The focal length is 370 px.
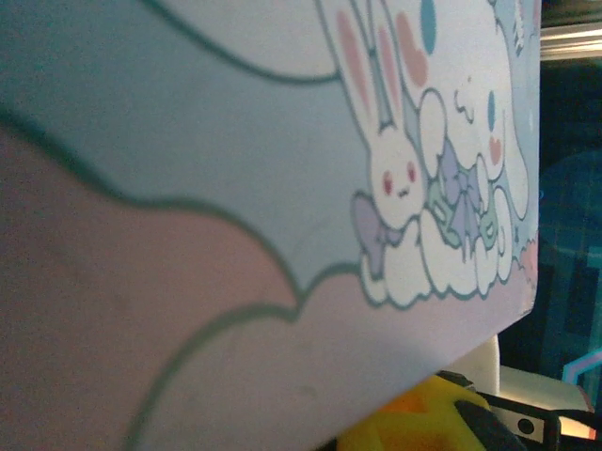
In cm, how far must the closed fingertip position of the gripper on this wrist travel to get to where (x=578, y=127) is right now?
73.0

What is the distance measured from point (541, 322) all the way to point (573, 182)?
238 millimetres

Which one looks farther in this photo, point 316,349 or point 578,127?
point 578,127

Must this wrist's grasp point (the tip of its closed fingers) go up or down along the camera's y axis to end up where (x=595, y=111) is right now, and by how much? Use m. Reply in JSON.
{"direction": "up", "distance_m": 0.225}

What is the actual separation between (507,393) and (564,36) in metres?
0.595

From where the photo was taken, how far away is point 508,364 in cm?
59.6

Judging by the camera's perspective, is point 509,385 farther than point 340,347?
Yes

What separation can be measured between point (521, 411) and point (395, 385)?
132mm

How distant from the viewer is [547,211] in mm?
612

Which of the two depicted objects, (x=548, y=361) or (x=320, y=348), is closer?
(x=320, y=348)

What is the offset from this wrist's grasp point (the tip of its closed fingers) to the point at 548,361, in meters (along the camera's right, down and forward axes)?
(0.390, 0.181, 0.478)

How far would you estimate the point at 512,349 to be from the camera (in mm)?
597

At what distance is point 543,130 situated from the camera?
25.17 inches

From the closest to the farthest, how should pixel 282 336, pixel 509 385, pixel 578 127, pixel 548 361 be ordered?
pixel 282 336 → pixel 509 385 → pixel 548 361 → pixel 578 127

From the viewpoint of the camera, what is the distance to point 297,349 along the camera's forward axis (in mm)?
47

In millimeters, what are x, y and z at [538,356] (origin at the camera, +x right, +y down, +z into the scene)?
(379, 210, 578)

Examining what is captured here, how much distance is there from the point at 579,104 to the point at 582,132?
5.2 cm

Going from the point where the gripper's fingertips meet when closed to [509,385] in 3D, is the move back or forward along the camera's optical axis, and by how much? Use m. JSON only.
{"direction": "forward", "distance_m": 0.335}

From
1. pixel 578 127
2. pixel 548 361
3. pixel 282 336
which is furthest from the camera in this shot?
pixel 578 127

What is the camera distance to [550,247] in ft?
1.966

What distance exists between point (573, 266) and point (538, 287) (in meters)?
0.060

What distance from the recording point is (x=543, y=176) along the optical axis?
625mm

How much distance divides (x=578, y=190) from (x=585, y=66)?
221 millimetres

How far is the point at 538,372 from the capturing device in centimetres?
57.5

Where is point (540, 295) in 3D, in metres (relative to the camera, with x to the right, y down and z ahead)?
(0.392, 0.116, 0.593)

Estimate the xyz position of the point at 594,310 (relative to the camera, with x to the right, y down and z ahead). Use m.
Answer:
(0.452, 0.132, 0.557)

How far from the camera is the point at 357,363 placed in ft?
0.182
